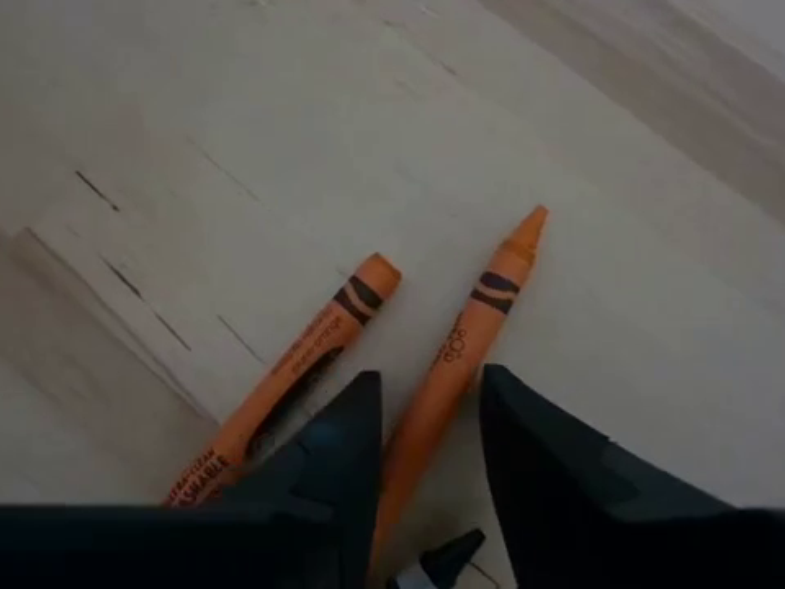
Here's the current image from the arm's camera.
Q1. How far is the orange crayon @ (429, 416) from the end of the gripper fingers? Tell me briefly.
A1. Around 1.4 centimetres to the orange crayon @ (429, 416).

